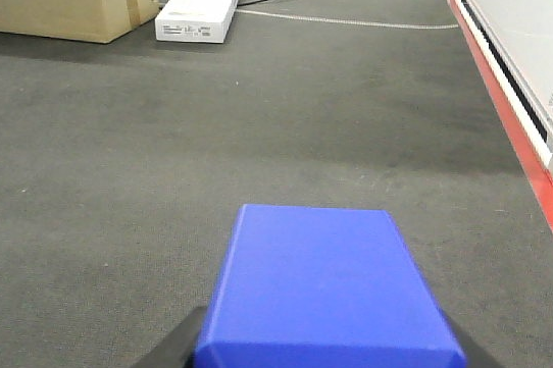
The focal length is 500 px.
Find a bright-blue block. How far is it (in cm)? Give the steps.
Location: (328, 351)
Endpoints: (198, 342), (456, 342)
Size in the image = 456 − 198 = 258 px
Actual size ≈ 4.5 cm
Distance = focal length × actual size / size in the image = 500 × 4.5 / 258 = 8.7 cm
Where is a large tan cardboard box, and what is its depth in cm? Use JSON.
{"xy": [97, 15], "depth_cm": 101.4}
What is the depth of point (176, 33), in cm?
107.5
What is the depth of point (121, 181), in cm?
62.2
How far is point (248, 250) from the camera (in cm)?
11.3
